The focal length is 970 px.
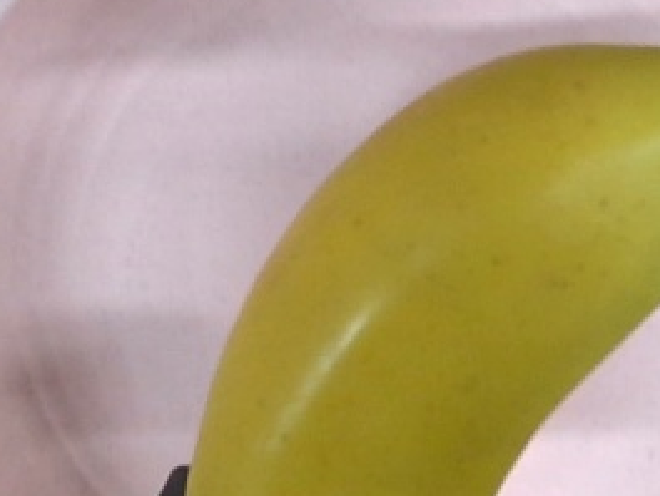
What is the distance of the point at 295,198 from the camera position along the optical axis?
0.203m

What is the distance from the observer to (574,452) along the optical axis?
0.215 metres

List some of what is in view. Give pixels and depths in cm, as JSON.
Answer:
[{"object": "banana", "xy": [514, 312], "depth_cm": 10.7}, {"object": "matte pink plate", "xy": [88, 210], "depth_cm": 20.8}]

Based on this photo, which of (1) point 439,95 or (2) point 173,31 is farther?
(2) point 173,31

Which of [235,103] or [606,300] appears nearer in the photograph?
[606,300]

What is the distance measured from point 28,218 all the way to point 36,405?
43 mm

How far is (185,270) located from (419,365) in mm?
112

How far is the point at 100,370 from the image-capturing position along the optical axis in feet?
0.722

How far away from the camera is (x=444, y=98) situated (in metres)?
0.117

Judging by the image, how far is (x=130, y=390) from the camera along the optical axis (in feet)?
0.727

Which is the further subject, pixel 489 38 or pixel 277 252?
pixel 489 38

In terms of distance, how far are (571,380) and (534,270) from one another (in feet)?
0.060

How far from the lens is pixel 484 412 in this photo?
0.112 metres

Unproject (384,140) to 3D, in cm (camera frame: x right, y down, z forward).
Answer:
(0.7, -1.3, 11.7)

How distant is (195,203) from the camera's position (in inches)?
8.13

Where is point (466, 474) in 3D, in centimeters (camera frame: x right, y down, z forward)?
(1.6, 2.7, 11.6)

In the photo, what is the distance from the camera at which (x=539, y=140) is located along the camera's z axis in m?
0.107

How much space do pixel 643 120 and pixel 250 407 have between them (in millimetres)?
56
